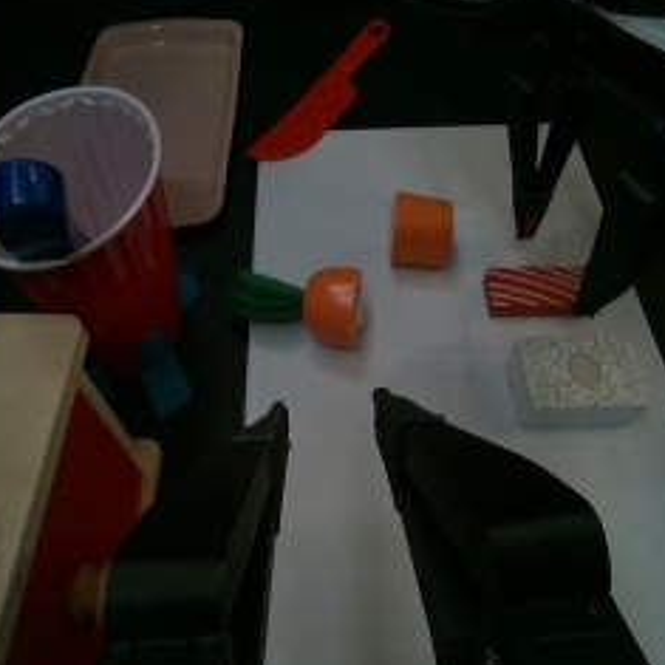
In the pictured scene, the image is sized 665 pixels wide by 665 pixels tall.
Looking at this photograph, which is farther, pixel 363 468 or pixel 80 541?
pixel 363 468

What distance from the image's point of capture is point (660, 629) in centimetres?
22.7

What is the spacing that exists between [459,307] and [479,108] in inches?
6.58

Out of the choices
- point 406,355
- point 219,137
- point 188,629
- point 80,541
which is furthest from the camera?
point 219,137

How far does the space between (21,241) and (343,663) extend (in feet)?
0.676

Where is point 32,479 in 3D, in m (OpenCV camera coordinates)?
(-0.105, 0.039, 0.151)

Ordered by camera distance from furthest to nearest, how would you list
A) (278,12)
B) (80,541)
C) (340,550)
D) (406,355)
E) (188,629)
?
(278,12) → (406,355) → (340,550) → (80,541) → (188,629)

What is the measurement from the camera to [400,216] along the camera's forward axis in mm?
301

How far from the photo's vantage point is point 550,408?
0.843 feet

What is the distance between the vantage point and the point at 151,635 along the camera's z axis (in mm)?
68

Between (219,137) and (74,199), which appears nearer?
(74,199)

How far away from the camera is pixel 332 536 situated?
247mm

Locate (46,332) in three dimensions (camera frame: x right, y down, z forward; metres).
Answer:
(-0.116, 0.000, 0.176)

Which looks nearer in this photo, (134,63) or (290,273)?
(290,273)

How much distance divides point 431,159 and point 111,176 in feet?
0.793

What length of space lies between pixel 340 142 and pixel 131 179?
0.177 m

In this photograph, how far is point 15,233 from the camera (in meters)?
0.162

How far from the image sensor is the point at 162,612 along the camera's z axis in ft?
0.222

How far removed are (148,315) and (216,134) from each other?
0.183 m

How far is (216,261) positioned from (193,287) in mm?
24

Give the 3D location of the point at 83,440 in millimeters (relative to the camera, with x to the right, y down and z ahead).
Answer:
(-107, 35, 187)

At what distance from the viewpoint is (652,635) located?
22.6cm

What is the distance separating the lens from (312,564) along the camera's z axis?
0.242 meters
